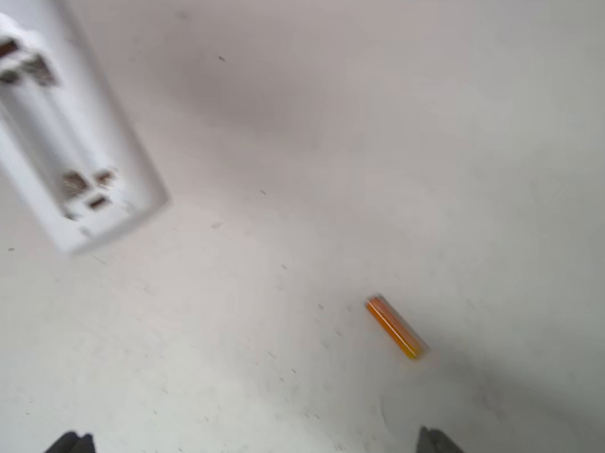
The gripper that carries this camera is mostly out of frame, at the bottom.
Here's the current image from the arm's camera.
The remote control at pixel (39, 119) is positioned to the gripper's left.
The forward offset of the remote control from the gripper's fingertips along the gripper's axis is 8 centimeters.
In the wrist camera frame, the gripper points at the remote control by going up.
